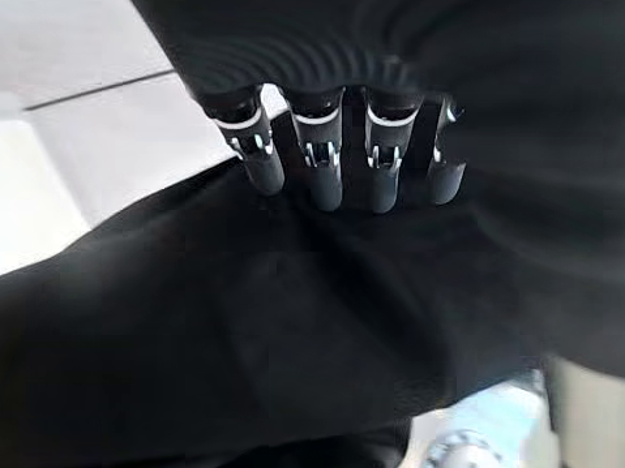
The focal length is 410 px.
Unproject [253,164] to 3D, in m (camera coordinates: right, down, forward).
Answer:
(-0.022, -0.026, 0.159)

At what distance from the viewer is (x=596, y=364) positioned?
83mm

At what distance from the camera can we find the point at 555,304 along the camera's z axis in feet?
0.262

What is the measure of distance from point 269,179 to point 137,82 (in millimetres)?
668

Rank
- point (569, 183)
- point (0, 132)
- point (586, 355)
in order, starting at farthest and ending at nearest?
point (0, 132), point (586, 355), point (569, 183)

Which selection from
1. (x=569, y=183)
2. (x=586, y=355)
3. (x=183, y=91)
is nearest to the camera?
(x=569, y=183)

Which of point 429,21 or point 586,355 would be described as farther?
point 586,355

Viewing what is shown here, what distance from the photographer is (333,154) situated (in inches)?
6.16

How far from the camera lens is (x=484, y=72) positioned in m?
0.060

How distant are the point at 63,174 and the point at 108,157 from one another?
73 mm

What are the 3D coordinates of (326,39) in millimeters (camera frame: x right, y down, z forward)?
(3, -38, 83)

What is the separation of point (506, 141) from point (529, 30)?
0.73 inches

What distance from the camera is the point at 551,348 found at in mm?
90

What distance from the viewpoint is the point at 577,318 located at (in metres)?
0.078

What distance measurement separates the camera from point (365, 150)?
16.0 centimetres

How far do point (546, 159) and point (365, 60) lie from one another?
1.76 inches

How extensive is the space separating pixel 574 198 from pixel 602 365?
4.4 cm

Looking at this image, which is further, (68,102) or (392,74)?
(68,102)

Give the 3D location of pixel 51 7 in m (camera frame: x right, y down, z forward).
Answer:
(-0.376, -0.330, 0.663)

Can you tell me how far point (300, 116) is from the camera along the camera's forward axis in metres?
0.136

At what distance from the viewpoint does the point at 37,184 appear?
2.097 feet

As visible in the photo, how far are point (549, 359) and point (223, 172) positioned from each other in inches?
6.11

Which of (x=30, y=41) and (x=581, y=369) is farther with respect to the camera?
(x=30, y=41)
